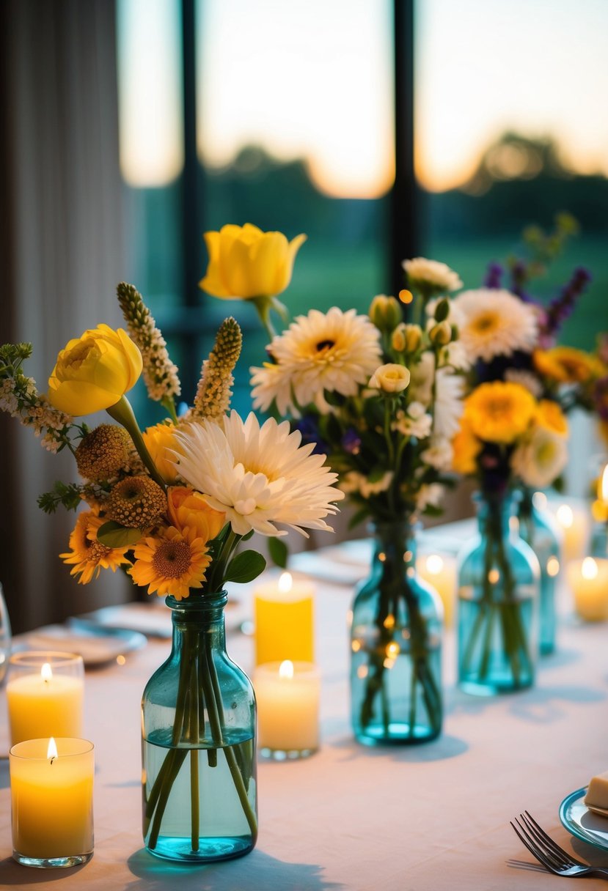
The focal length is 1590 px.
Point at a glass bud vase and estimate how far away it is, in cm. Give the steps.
Position in the image: (198, 744)
Opposite edges: (198, 594), (201, 862)
Apparent size = √((201 − 198)² + (862 − 594)²) = 268 px
Real size ≈ 15.9 cm
Depth = focal length × real size ÷ apparent size = 1590 × 15.9 ÷ 268 = 94.3 cm
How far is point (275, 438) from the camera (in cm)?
92.3
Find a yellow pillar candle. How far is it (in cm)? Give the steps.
Position in the image: (52, 801)
Opposite edges: (52, 737), (52, 865)
Apparent size = 865 − 737 = 128 px
Real size ≈ 7.7 cm
Depth = focal length × real size ÷ apparent size = 1590 × 7.7 ÷ 128 = 95.6 cm
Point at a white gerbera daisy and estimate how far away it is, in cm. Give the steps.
Position in the image: (259, 474)
Opposite edges: (174, 435), (335, 510)
Apparent size = √((335 − 174)² + (510 − 435)²) = 178 px
Real size ≈ 10.1 cm
Depth = focal length × real size ÷ apparent size = 1590 × 10.1 ÷ 178 = 90.2 cm
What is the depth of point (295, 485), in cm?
90.5
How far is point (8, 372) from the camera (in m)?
0.906
